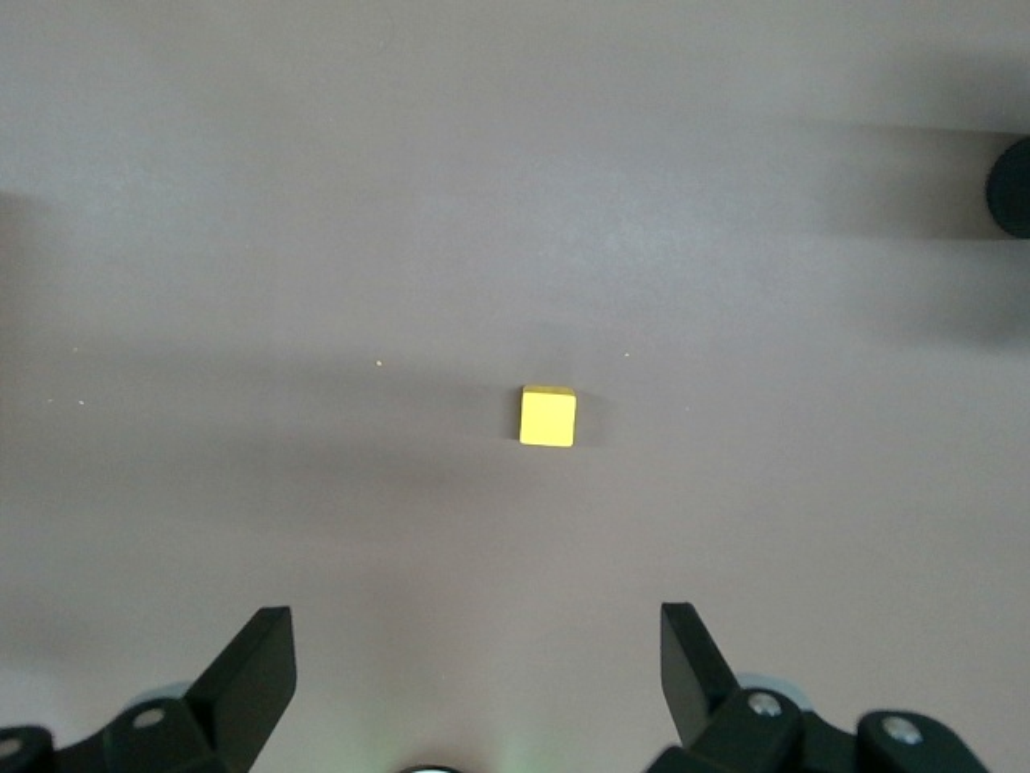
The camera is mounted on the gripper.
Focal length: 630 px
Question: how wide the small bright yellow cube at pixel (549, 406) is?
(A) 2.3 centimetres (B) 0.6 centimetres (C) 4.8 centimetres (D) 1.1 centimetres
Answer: C

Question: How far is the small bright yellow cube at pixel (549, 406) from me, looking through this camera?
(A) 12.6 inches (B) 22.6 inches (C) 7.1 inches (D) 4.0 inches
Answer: B

